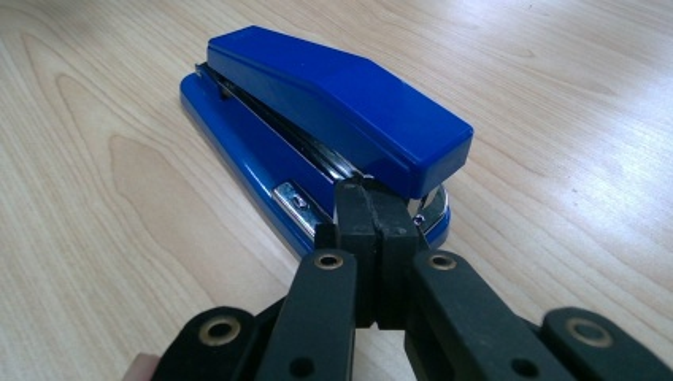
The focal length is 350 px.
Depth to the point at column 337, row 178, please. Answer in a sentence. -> The camera is 112 mm from the point at column 337, row 178.
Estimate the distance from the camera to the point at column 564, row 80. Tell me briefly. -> Roughly 202 mm from the viewpoint.
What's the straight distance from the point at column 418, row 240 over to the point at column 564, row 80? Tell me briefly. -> 187 mm or so.
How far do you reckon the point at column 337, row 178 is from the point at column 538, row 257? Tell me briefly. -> About 83 mm.
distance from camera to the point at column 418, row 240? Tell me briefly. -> That's 78 mm.
